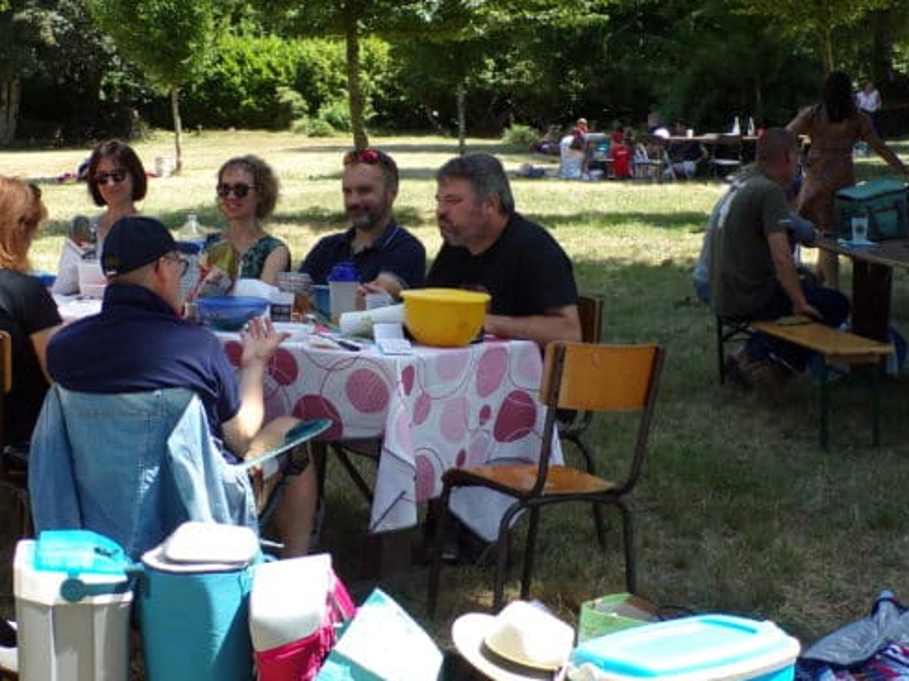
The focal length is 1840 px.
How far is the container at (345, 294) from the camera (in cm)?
561.9
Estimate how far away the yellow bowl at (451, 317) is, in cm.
545.9
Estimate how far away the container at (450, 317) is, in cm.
545.9
